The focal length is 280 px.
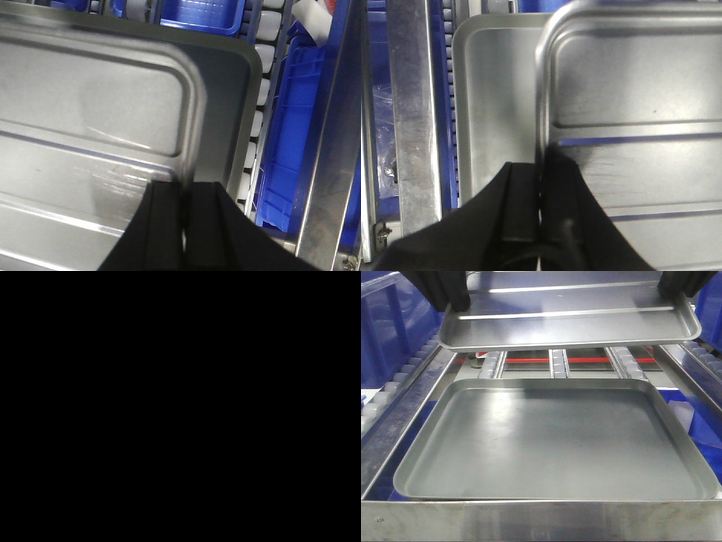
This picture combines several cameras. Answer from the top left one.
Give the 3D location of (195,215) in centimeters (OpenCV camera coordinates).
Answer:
(0.5, 2.8, 8.9)

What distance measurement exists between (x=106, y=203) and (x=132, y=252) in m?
0.075

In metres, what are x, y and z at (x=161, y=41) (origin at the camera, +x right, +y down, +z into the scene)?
(-0.022, -0.097, 0.319)

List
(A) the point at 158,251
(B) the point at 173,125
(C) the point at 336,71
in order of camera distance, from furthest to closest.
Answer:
(C) the point at 336,71
(B) the point at 173,125
(A) the point at 158,251

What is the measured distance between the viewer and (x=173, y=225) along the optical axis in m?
0.081

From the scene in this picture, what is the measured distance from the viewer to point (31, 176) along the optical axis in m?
0.141

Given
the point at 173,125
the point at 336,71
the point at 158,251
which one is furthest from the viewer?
the point at 336,71

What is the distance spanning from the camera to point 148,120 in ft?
0.412

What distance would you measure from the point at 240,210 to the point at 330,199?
0.216 meters

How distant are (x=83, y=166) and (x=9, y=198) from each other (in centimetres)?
4.8

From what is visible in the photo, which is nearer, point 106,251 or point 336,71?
point 106,251

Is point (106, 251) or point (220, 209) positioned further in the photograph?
point (106, 251)

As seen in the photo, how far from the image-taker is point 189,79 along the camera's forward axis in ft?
0.389

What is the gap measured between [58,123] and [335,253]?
0.899 ft

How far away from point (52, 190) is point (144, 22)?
0.235 metres

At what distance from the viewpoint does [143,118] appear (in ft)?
0.414

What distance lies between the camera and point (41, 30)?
127 millimetres

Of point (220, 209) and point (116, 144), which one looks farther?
point (116, 144)

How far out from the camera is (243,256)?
0.064 meters

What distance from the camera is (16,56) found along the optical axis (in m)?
0.133

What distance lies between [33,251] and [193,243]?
0.117 m

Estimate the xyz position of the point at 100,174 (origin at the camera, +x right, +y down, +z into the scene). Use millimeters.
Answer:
(-38, 23, 134)

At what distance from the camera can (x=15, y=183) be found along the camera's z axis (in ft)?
0.469
